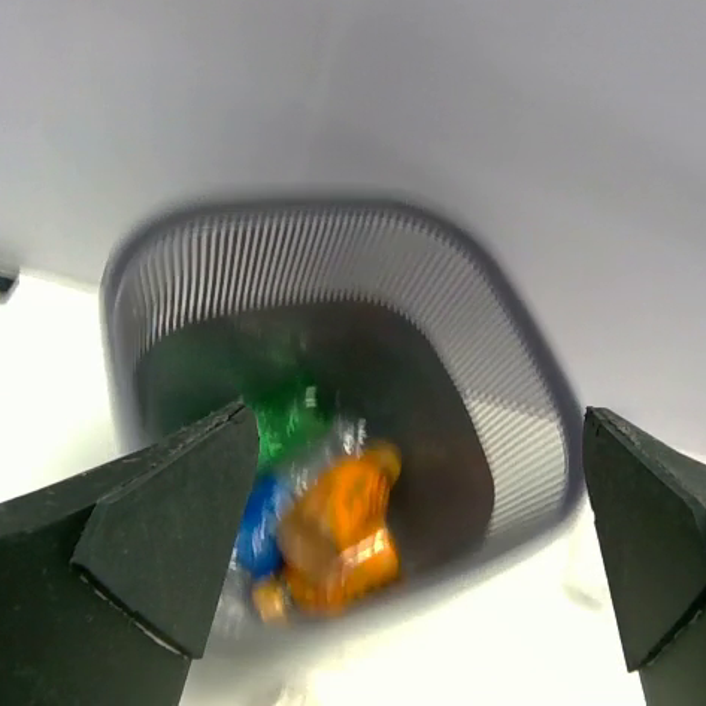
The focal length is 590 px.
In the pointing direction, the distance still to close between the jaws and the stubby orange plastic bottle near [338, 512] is 10.1 cm.
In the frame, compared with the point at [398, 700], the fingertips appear higher.
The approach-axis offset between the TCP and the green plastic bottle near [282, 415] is 20.9 cm.
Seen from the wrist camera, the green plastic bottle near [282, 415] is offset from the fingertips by 13.6 cm to the left.
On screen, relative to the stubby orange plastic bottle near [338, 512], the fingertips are higher.
